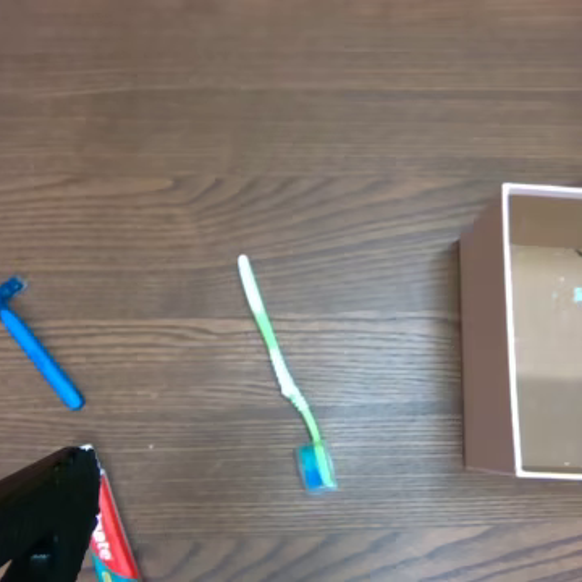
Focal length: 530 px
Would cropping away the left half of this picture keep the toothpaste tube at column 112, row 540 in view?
no
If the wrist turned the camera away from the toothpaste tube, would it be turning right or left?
right
